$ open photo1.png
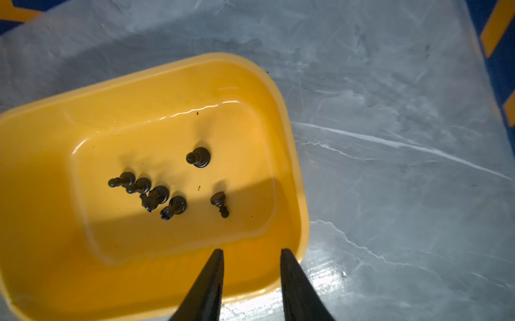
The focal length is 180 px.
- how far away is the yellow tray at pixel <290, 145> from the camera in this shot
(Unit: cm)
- 12.2cm
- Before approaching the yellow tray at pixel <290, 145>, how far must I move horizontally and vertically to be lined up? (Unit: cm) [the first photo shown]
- 2.8cm to the right / 3.9cm up
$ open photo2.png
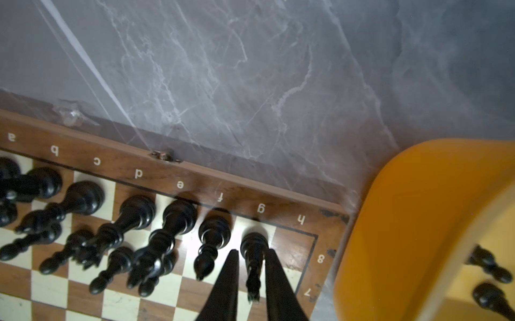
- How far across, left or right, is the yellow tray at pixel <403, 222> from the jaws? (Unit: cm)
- 6.9cm to the right
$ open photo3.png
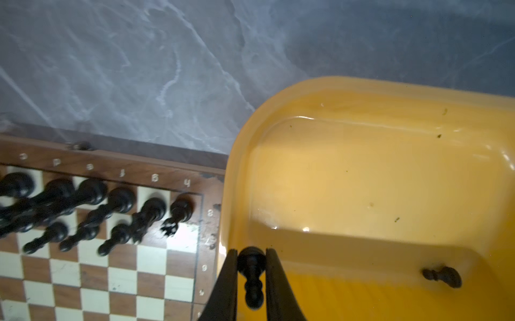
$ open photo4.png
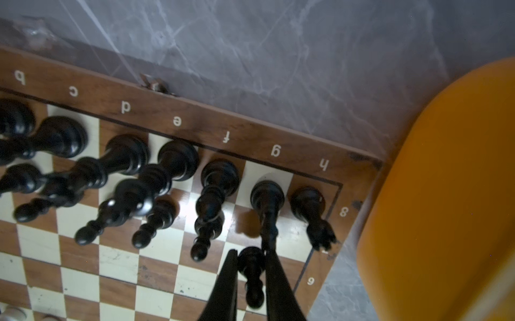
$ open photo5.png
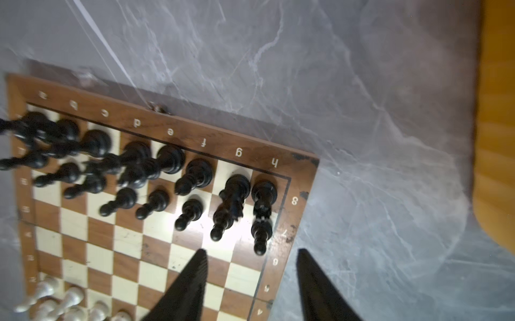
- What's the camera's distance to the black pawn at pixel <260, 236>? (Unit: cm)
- 10.9cm
